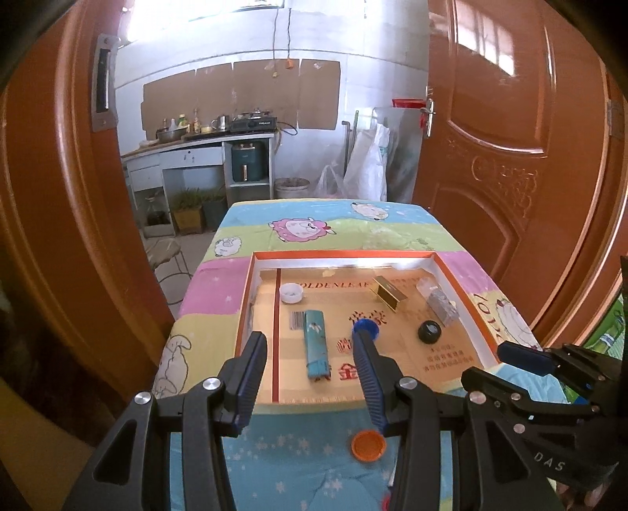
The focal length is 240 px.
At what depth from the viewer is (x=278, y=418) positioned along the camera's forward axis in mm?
194

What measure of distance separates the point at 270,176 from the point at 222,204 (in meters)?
0.429

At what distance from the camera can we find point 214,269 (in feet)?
1.198

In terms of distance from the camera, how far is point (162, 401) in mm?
67

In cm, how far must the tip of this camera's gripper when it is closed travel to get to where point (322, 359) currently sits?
11.6

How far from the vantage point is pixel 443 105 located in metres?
0.693

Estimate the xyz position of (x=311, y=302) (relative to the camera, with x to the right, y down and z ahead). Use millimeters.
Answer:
(-1, 35, 307)

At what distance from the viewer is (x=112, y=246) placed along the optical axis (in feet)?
0.529

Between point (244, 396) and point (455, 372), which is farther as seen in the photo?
point (455, 372)

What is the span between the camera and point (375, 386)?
0.080 metres

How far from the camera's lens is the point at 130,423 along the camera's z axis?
50 millimetres

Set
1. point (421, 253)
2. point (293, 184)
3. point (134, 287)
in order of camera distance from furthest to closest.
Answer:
point (293, 184) → point (421, 253) → point (134, 287)

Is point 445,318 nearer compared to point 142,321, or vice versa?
point 142,321

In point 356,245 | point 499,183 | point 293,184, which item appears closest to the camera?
point 356,245

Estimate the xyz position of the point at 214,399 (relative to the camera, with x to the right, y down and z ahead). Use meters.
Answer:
(-0.033, 0.043, 0.069)

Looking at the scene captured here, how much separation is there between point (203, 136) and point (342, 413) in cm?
172.5

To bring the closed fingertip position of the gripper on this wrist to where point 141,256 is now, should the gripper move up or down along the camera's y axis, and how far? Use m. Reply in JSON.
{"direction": "up", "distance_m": 0.055}

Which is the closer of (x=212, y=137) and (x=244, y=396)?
(x=244, y=396)

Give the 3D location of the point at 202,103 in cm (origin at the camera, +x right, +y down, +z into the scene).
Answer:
(-93.2, -145.7, 150.6)

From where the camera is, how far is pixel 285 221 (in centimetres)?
51.4

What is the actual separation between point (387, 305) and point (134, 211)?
83.85 inches

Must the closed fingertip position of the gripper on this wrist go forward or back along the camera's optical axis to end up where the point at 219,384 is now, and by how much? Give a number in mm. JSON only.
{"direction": "back", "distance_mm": 56}

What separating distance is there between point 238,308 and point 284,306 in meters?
0.061

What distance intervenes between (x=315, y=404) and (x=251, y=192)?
1726 millimetres

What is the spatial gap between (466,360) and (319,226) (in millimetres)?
372

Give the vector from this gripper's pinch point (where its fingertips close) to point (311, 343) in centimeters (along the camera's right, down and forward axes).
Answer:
(0.0, 3.7, 11.6)

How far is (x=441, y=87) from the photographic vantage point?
65.8 cm
